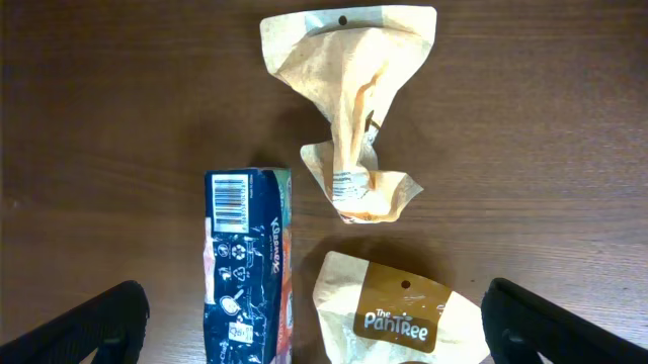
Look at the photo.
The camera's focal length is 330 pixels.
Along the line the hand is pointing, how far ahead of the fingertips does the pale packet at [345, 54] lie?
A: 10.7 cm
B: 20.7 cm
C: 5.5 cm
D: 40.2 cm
B: 20.7 cm
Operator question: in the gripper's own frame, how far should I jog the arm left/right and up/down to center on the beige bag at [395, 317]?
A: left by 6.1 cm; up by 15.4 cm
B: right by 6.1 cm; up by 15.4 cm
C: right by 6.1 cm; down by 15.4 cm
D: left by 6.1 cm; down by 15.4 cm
C: right by 6.1 cm; down by 15.4 cm
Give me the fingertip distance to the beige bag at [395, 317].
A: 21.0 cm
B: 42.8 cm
A: 21.0 cm
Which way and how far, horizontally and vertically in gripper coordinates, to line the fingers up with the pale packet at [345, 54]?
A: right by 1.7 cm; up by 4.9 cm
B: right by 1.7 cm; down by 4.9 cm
A: right by 1.7 cm; up by 4.9 cm
